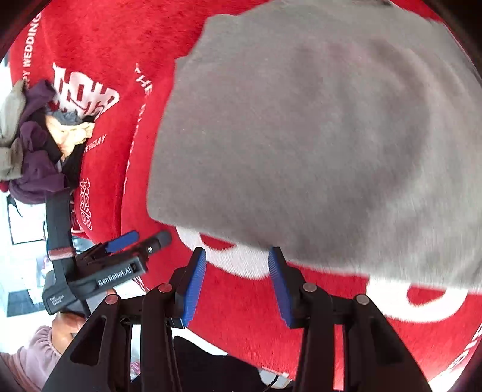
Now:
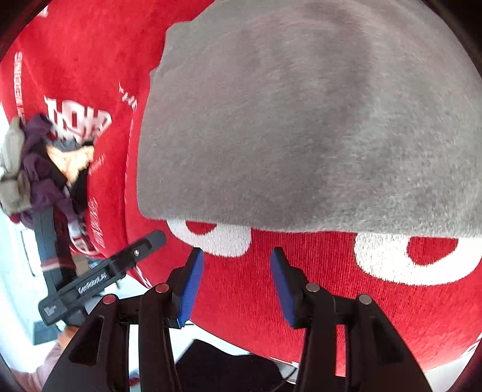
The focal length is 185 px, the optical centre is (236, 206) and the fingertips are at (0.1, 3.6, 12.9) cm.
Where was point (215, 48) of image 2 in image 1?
[265, 55]
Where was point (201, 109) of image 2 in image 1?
[239, 120]
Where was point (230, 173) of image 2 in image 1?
[263, 199]
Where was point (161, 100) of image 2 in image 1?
[190, 96]
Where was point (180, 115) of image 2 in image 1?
[213, 119]
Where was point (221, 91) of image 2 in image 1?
[265, 106]
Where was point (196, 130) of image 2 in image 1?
[231, 141]
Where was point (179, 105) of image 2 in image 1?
[212, 108]
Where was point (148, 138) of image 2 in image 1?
[170, 136]
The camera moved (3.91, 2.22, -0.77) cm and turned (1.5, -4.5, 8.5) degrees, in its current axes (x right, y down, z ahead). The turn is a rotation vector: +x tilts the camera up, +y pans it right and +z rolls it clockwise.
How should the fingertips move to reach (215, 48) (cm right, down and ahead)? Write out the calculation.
Same point in image 1: (265, 55)
Lens distortion: too large to triangulate
Depth ≈ 13.4 cm
Right of the camera ≈ -2.2 cm
Down from the camera ≈ -15.8 cm
Offset = (right, down, depth) − fingertips = (-2.2, -15.8, 13.4) − (0.1, 3.6, 12.9) = (-2.3, -19.4, 0.5) cm
Would closing now pinch that exact spot? no
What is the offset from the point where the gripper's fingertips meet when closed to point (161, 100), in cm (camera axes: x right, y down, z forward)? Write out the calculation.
Same point in image 1: (190, 96)
Lens distortion: too large to triangulate
Depth ≈ 17.9 cm
Right of the camera ≈ -8.9 cm
Down from the camera ≈ -12.4 cm
Offset = (right, down, depth) − fingertips = (-8.9, -12.4, 17.9) − (0.1, 3.6, 12.9) = (-9.0, -16.0, 5.0) cm
Would closing now pinch that exact spot? no
